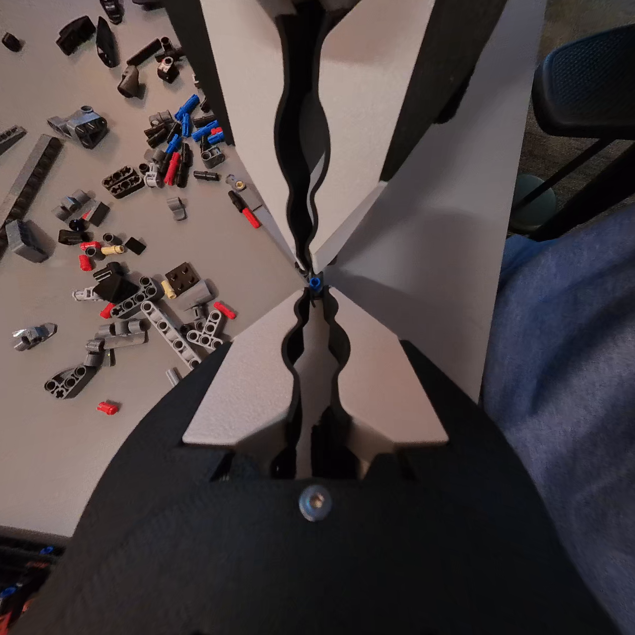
Question: What depth does the camera see the point at [259, 405] at, in centimeters? Reply in plain English.
Answer: About 7.2 centimetres from the camera.

Question: What depth does the camera see the point at [290, 143] at, in centimeters? Reply in plain English.
Answer: About 9.9 centimetres from the camera.

Question: What depth does the camera see the point at [364, 395] at, in centimeters? Reply in plain English.
Answer: About 7.5 centimetres from the camera.

Question: What depth does the camera see the point at [102, 411] at, in centimeters? Reply in plain English.
Answer: About 16.2 centimetres from the camera.

Question: What depth does the camera see the point at [55, 357] at, in centimeters? Reply in plain English.
Answer: About 16.7 centimetres from the camera.

Question: What depth does the camera see the point at [523, 359] at, in centimeters? Reply in plain English.
Answer: About 19.3 centimetres from the camera.

Question: Say the depth of the point at [22, 387]. Use centimeters. Reply in plain English.
Answer: Depth: 16.4 centimetres.

